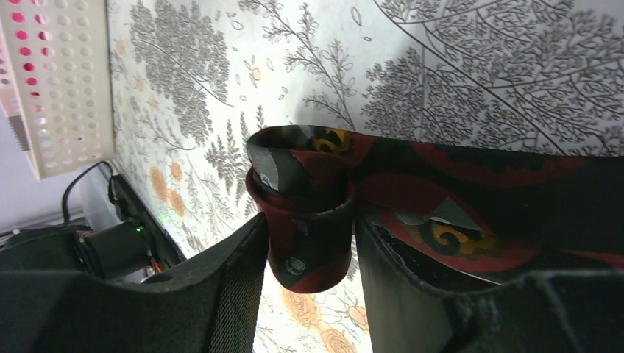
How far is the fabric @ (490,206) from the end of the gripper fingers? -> It measures 0.074 m.
